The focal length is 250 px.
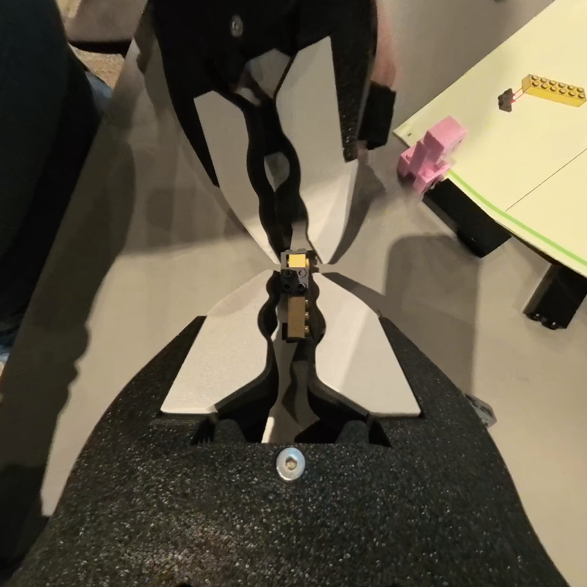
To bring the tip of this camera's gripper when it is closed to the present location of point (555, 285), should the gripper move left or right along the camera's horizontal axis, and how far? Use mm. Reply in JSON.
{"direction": "right", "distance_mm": 135}

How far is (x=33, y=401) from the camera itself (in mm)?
178

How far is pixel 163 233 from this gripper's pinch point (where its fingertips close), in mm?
110

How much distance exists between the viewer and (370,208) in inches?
6.24

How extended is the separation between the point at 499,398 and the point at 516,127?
0.524ft

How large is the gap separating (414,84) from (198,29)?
141mm

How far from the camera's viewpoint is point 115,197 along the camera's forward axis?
0.196 metres

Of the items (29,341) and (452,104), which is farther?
(29,341)

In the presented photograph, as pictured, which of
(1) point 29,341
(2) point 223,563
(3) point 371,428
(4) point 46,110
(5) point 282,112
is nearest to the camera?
(2) point 223,563

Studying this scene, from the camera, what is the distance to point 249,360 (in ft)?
0.250

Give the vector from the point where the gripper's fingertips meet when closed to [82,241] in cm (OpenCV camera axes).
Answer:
(-16.7, -3.1, 5.1)

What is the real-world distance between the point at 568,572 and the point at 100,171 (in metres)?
0.377

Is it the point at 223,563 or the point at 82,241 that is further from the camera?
the point at 82,241

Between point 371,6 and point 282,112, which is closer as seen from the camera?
point 371,6

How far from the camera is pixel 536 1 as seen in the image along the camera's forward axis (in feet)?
0.525

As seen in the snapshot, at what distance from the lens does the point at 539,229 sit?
0.435ft

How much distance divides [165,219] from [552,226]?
0.790ft

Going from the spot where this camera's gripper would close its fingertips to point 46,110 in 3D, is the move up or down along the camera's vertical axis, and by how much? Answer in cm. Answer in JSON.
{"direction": "up", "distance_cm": 11.5}

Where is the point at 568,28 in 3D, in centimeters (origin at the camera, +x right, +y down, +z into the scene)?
(17.1, -16.5, 15.3)

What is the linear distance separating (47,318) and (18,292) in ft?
0.164

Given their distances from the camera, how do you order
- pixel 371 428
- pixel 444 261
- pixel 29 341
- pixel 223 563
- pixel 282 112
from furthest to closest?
pixel 29 341, pixel 444 261, pixel 282 112, pixel 371 428, pixel 223 563

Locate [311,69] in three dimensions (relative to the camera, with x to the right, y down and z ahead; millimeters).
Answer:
(7, -85, 94)

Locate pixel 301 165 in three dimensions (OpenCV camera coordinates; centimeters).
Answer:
(0.4, -5.9, 11.3)

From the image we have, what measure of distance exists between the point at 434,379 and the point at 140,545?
74 mm

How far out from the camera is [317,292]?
10.9 cm

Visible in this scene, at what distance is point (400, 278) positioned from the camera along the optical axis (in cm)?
14.9

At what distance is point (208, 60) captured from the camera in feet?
0.355
